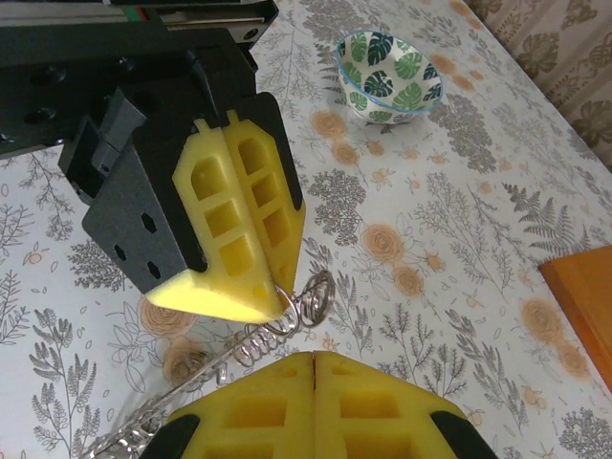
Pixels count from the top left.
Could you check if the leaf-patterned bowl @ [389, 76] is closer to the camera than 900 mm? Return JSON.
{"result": true}
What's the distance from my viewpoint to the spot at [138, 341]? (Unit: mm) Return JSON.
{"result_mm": 256}
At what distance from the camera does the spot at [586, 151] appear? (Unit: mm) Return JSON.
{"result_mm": 520}
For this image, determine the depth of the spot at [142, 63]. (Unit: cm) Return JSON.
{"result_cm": 9.1}
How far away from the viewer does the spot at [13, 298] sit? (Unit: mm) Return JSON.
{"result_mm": 249}
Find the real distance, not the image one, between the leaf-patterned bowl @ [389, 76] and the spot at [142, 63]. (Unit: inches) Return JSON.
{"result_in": 16.0}
